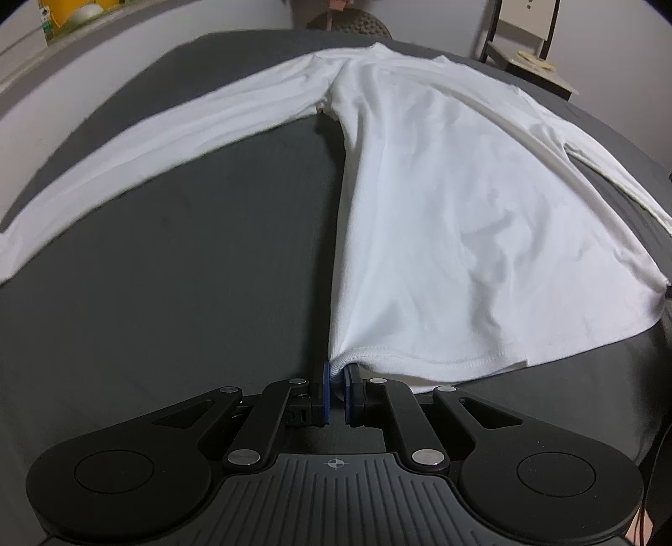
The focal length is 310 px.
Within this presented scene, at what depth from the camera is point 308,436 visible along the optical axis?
15.2cm

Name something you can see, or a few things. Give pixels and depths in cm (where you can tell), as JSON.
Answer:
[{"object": "chair", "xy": [529, 55], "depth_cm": 102.9}, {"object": "yellow box", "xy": [61, 8]}, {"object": "white long-sleeved shirt", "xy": [454, 219], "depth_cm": 24.2}]

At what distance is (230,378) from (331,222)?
13.1 cm

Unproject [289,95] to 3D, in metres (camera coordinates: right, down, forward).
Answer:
(-0.056, -0.237, 0.328)

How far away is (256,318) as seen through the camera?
186 mm

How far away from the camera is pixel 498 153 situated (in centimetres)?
31.0

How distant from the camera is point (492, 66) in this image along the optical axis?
1107 millimetres

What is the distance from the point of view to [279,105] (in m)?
0.31

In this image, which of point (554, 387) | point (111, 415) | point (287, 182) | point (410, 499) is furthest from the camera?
point (287, 182)

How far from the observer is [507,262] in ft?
0.73

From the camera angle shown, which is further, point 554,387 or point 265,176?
point 265,176

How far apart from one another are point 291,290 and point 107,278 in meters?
0.14

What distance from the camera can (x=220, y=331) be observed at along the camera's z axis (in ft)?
0.59

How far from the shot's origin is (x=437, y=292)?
7.98 inches

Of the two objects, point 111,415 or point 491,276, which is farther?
point 491,276

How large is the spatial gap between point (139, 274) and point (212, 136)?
167 millimetres

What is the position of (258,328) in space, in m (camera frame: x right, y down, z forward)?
(-0.046, 0.024, 0.183)

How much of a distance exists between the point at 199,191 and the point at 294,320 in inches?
5.57
